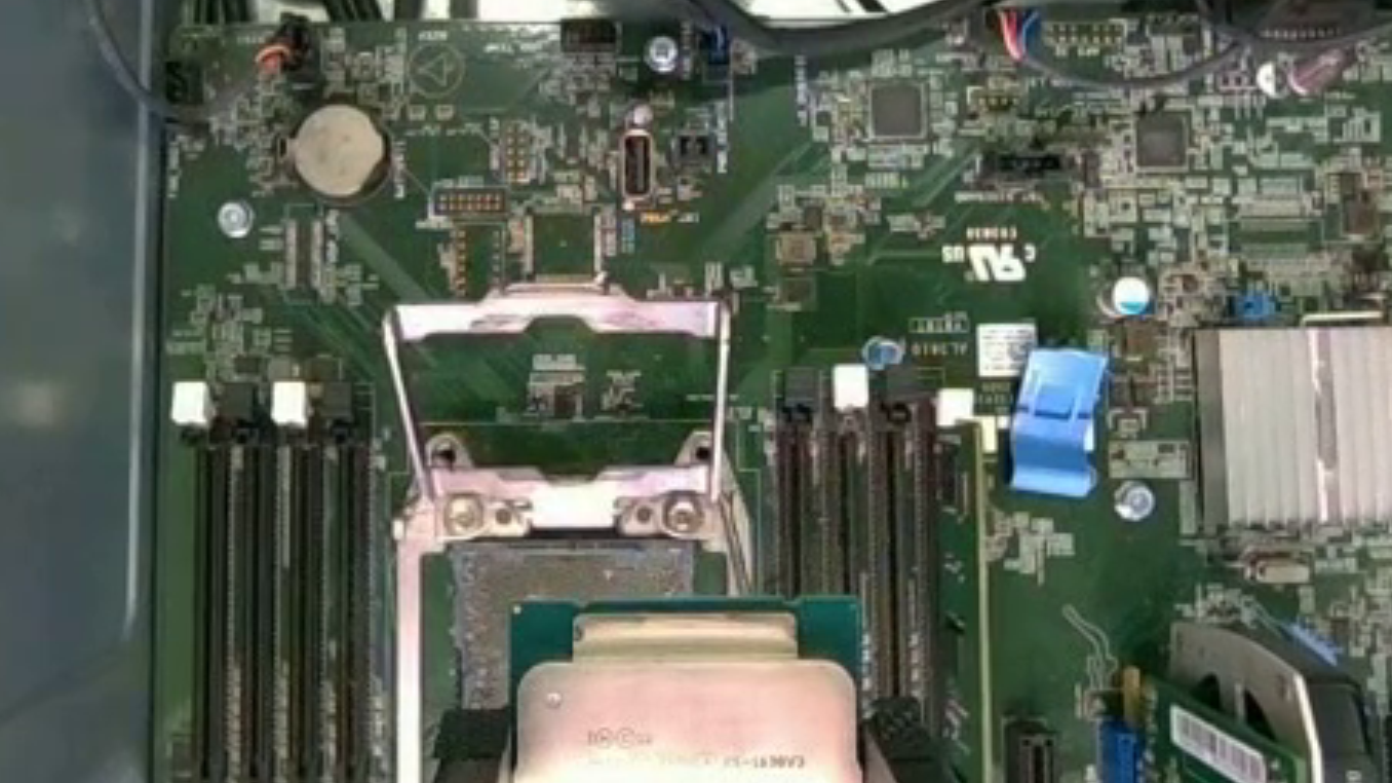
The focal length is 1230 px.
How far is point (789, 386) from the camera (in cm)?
24.8
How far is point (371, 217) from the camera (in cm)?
26.9
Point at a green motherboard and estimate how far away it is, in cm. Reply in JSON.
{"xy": [919, 217], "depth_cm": 26.8}
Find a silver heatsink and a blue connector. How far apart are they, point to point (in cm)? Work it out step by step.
Silver heatsink: pixel (1310, 414), depth ≈ 25.4 cm
Blue connector: pixel (1057, 408), depth ≈ 26.0 cm
Gap in the image plane ≈ 5.1 cm
Depth gap = 26.0 - 25.4 = 0.6 cm
Straight-line distance = √(gap in the image plane² + depth gap²) = √(5.1² + 0.6²) = 5.1 cm
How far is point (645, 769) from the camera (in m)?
0.142
